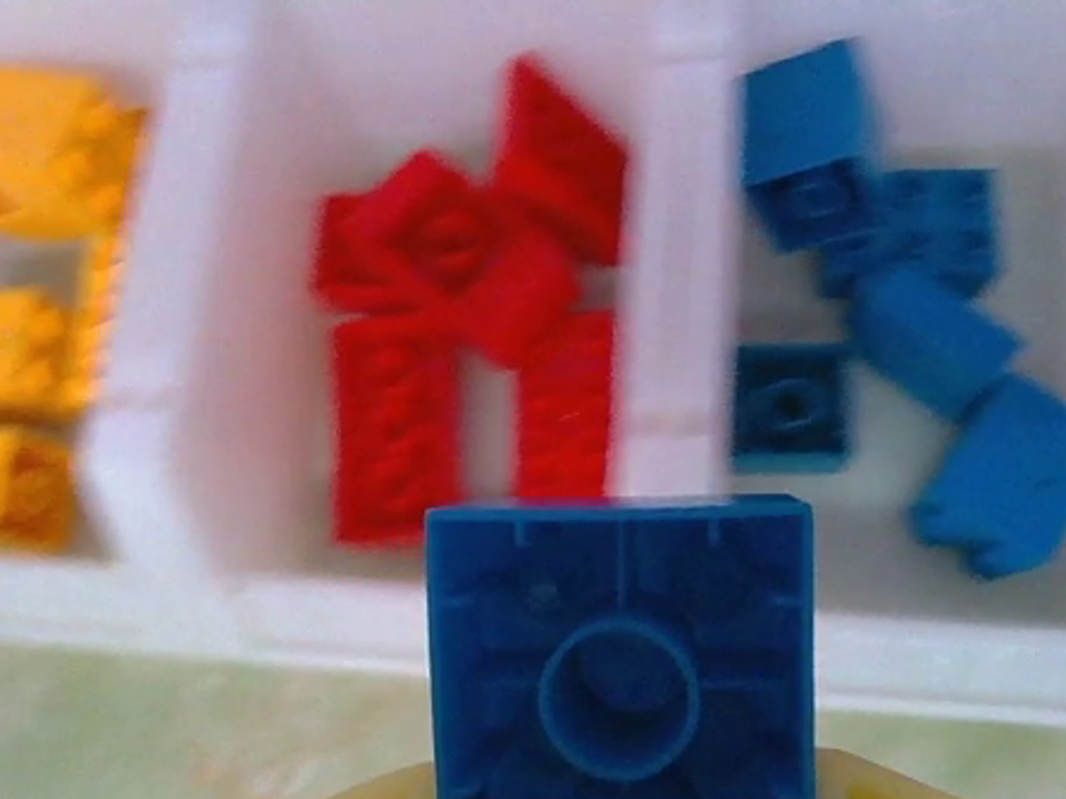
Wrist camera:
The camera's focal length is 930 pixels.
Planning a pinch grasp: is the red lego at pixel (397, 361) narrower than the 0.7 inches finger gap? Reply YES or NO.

NO

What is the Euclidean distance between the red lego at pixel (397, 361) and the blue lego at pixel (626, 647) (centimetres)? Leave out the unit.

20.1

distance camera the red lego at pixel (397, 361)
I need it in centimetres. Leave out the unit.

26.4

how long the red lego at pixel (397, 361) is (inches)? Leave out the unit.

2.6

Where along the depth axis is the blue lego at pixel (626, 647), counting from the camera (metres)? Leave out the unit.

0.076

